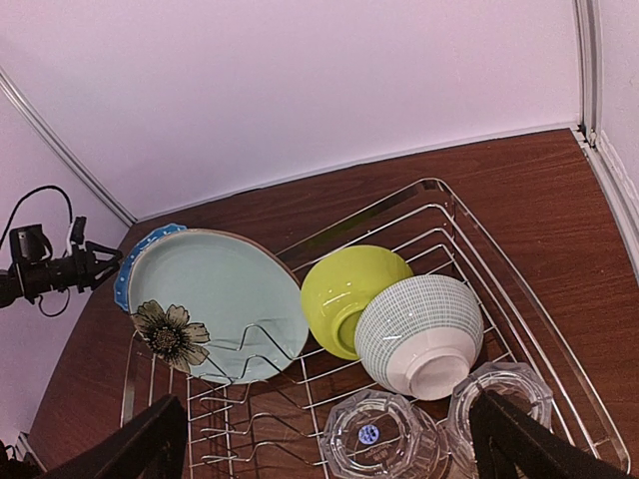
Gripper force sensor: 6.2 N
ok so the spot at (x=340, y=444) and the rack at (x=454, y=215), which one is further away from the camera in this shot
The rack at (x=454, y=215) is deeper.

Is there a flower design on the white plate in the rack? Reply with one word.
Yes

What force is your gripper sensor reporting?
6.2 N

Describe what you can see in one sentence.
A wire dish rack on a dark wooden surface holds a white plate with a dark flower design, another plate with a blue rim, a yellow-green bowl or cup, a pale bowl or cup and two clear glasses, with a pale wall behind.

